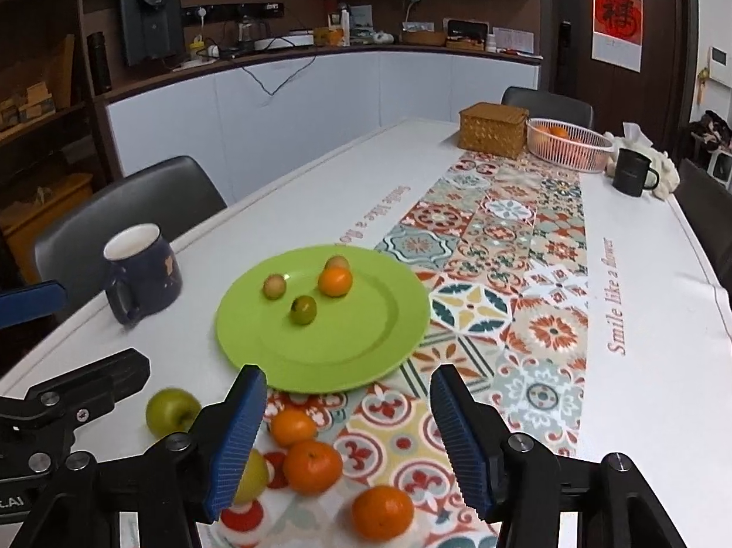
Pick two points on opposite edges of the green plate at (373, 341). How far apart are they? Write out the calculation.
Real size ≈ 21.9 cm
Edge pixels: (214, 319), (430, 319)
Apparent size = 430 − 214 = 216 px
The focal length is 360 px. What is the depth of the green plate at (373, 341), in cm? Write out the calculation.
Depth = focal length × real size / apparent size = 360 × 21.9 / 216 = 36.5 cm
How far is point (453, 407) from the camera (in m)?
0.096
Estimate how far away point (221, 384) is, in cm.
31.4
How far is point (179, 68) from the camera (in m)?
1.147
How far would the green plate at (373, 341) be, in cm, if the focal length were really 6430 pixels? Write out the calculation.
Depth = focal length × real size / apparent size = 6430 × 21.9 / 216 = 651.9 cm
